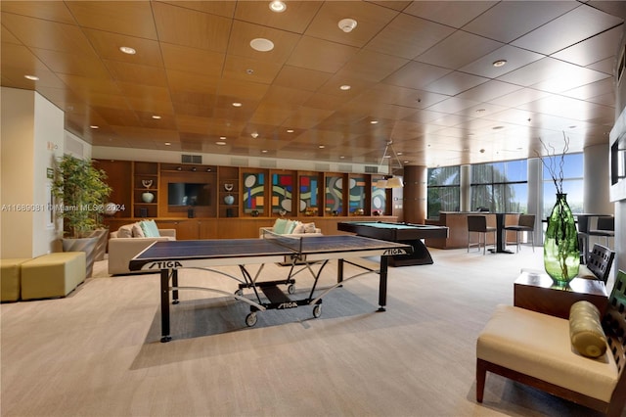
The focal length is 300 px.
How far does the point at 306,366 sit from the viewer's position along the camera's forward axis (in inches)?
98.5

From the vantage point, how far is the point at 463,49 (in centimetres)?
317

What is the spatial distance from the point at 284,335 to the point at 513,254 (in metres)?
7.94

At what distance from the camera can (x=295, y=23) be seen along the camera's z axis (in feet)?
9.02

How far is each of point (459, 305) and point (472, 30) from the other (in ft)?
10.8

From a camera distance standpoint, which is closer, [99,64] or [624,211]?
[624,211]

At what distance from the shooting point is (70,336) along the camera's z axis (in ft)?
9.91

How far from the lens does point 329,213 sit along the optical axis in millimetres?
11430

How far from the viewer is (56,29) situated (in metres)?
2.90

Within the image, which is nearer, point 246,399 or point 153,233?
point 246,399

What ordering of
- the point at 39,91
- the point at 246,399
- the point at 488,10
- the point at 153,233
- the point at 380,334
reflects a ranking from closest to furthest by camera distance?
1. the point at 246,399
2. the point at 488,10
3. the point at 380,334
4. the point at 39,91
5. the point at 153,233

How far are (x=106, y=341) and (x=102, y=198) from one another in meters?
6.25

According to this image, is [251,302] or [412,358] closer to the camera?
[412,358]

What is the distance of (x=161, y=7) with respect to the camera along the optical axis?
2543mm

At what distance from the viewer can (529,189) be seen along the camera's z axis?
10125mm

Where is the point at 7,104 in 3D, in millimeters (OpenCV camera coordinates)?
(-4431, -1510, 4355)

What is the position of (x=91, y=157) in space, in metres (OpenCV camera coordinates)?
(-6.32, -1.46, 8.57)

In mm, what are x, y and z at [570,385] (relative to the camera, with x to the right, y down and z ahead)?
(1486, 1018, 1732)

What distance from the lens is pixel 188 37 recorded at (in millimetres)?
3008

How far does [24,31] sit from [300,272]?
16.1 ft

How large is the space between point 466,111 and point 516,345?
4.34m

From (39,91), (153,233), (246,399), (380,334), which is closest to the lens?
(246,399)

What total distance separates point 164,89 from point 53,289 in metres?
3.16
